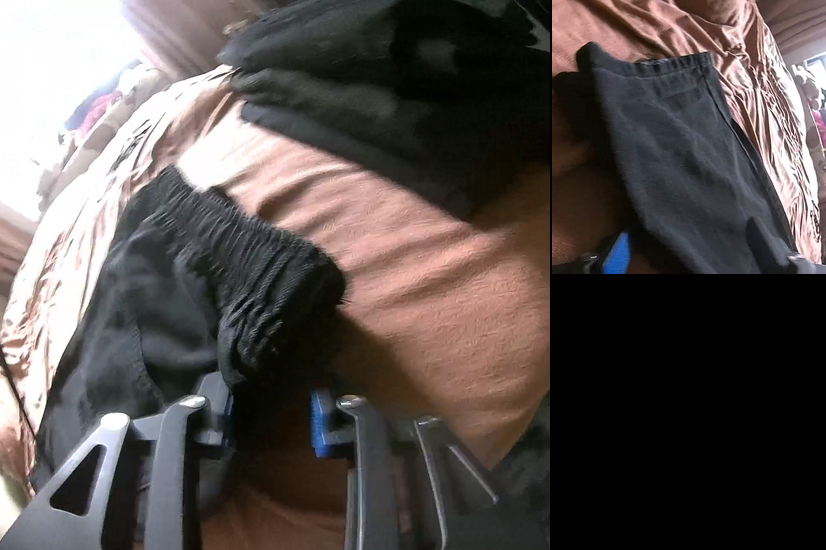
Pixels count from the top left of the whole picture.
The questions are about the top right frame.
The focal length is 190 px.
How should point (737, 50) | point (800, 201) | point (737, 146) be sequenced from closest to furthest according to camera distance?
1. point (737, 146)
2. point (737, 50)
3. point (800, 201)

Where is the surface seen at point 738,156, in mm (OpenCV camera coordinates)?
(66, 26, 251)

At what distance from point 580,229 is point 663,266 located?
6.0cm

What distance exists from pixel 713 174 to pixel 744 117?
22.7 cm

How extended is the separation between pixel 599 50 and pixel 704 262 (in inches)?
6.14

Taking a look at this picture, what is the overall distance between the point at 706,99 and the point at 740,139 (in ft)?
0.299

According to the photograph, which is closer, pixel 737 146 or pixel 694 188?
pixel 694 188

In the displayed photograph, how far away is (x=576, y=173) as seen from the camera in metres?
0.088

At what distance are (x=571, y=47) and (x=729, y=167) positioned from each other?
195 mm

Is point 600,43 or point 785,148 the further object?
point 785,148

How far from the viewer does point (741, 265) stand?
0.161m

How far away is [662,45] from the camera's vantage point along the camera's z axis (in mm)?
212

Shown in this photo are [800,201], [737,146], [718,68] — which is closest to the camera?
[737,146]

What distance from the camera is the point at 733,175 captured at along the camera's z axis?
209 millimetres

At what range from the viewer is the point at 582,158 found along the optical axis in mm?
93

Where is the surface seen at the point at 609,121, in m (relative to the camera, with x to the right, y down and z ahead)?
(-0.040, -0.009, 0.091)

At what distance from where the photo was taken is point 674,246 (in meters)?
0.101

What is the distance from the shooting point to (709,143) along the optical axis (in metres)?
0.198

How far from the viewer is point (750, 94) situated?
0.450 m

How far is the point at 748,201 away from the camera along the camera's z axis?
0.729 ft

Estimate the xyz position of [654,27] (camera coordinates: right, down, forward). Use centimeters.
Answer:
(-4.6, -15.3, 22.8)

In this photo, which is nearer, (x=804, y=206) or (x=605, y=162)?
(x=605, y=162)

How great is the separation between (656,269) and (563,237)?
0.063 meters
